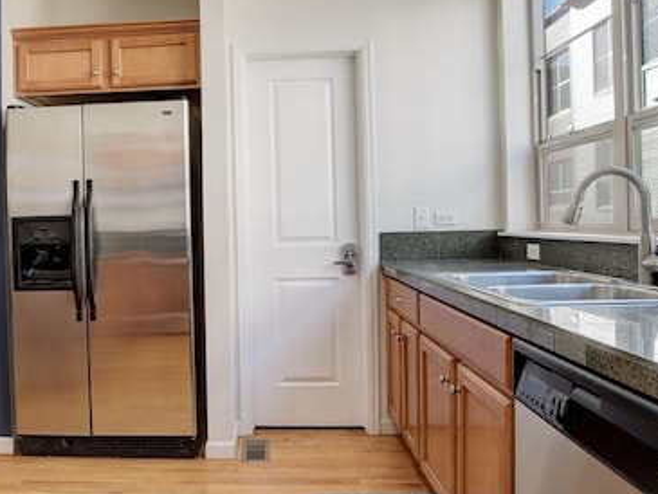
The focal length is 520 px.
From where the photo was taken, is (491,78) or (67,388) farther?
(491,78)

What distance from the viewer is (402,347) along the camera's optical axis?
100.0 inches

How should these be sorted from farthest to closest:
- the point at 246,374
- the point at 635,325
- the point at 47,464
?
the point at 246,374 → the point at 47,464 → the point at 635,325

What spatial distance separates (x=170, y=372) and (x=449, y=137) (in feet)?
6.46

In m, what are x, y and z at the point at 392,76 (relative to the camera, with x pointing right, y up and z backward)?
(0.33, 0.95, -2.95)

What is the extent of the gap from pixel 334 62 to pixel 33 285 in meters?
2.04

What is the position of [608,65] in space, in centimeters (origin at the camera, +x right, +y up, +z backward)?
(116, 78, -244)

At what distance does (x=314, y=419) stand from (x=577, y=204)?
181 centimetres

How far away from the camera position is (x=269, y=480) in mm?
2370

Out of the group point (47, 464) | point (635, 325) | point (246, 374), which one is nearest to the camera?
point (635, 325)

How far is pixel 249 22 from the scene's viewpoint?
9.30ft

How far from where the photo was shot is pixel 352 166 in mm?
2971

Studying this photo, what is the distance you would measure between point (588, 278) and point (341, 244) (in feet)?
4.02

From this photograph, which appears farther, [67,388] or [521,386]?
[67,388]

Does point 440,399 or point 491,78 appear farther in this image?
point 491,78

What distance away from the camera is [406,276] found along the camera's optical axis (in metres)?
2.40

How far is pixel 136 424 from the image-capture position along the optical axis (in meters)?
2.55

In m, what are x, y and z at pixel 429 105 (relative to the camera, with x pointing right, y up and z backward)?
(0.53, 0.79, -2.99)

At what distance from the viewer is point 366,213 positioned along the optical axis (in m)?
2.94

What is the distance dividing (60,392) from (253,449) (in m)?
1.04

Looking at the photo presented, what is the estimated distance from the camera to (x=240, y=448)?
8.90 ft

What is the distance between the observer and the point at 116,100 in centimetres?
278

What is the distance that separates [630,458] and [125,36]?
2.68 meters
